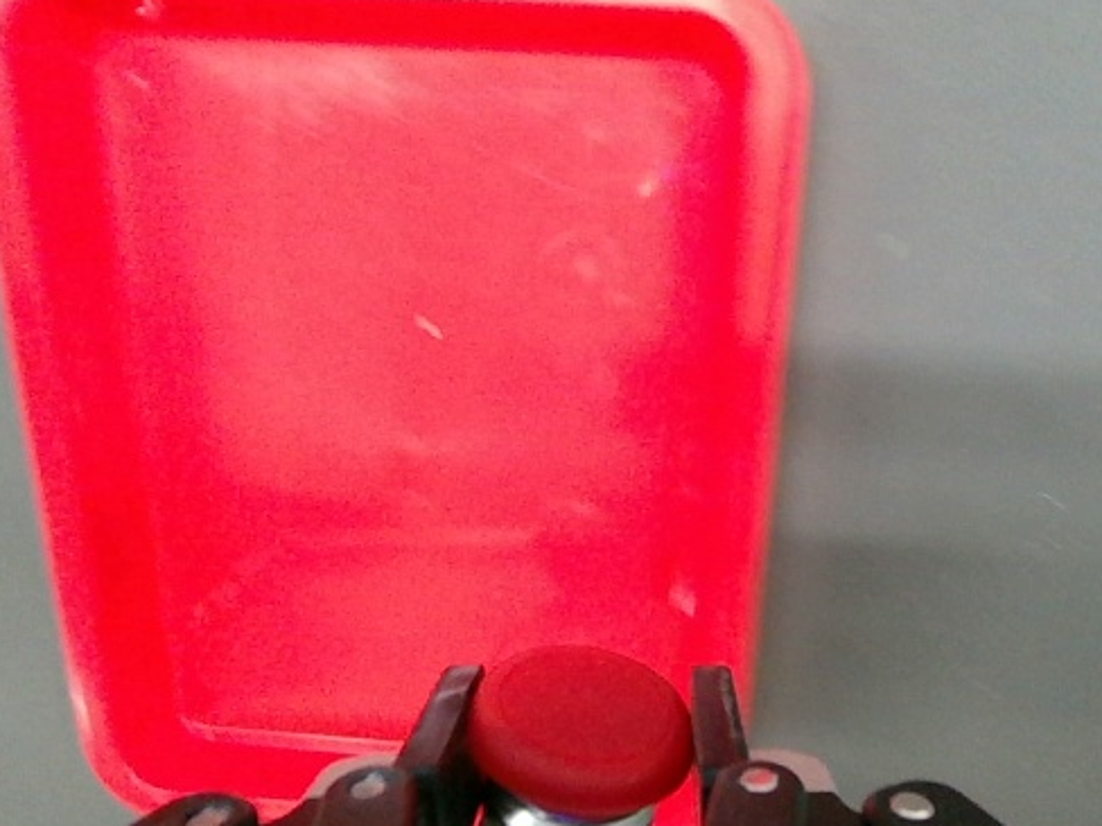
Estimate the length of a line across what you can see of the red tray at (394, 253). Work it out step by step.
Physical size ≈ 27.0 cm
Opposite edges: (15, 366), (778, 402)
Apparent size = sqrt((778 - 15)^2 + (402 - 366)^2) = 764 px
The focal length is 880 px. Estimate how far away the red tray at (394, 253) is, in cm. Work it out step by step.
Depth = focal length * physical size / apparent size = 880 * 27.0 / 764 = 31.1 cm
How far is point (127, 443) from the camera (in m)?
0.338
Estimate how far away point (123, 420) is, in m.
0.336
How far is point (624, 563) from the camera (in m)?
0.348
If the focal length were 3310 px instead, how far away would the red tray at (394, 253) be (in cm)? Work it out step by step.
Depth = focal length * physical size / apparent size = 3310 * 27.0 / 764 = 117.0 cm
